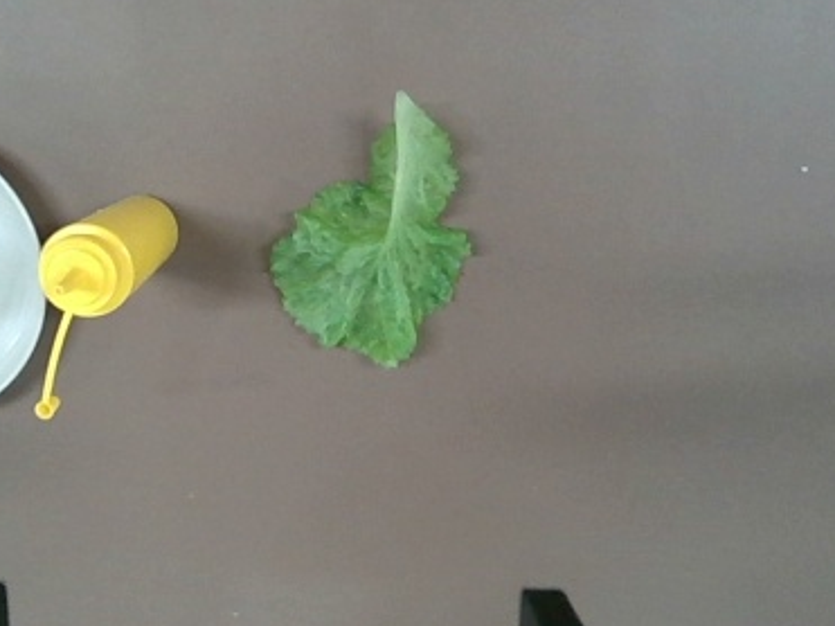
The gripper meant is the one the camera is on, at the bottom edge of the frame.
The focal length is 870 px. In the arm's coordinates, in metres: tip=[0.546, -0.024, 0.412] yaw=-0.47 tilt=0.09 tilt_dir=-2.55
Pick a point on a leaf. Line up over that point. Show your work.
Leaf: pixel (365, 264)
Spot straight below the gripper: (332, 266)
Offset right in the image ≈ 0.021 m
Offset up in the image ≈ 0.001 m
Image right, in the arm's axes = (cos(yaw), sin(yaw)) = (cos(-0.47), sin(-0.47)) = (0.892, -0.453)
Image up, in the arm's axes = (-sin(yaw), cos(yaw)) = (0.453, 0.892)
Move = offset right * image right + offset up * image up = 0.021 * (0.892, -0.453) + 0.001 * (0.453, 0.892) = (0.019, -0.009) m
New position = tip + move = (0.546, -0.024) + (0.019, -0.009) = (0.565, -0.033) m
Length of the move = sqrt(0.019^2 + (-0.009)^2) = 0.021 m
Lined up already (within 0.02 m)? 0.021 >= 0.02, so no
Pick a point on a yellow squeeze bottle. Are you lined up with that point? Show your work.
Yellow squeeze bottle: pixel (102, 255)
Spot straight below the gripper: (332, 266)
Offset right in the image ≈ -0.106 m
Offset up in the image ≈ 0.028 m
Image right, in the arm's axes = (cos(yaw), sin(yaw)) = (cos(-0.47), sin(-0.47)) = (0.892, -0.453)
Image up, in the arm's axes = (-sin(yaw), cos(yaw)) = (0.453, 0.892)
Move = offset right * image right + offset up * image up = -0.106 * (0.892, -0.453) + 0.028 * (0.453, 0.892) = (-0.082, 0.073) m
New position = tip + move = (0.546, -0.024) + (-0.082, 0.073) = (0.464, 0.049) m
Length of the move = sqrt((-0.082)^2 + 0.073^2) = 0.110 m
Lined up (within 0.02 m)? 0.110 >= 0.02, so no
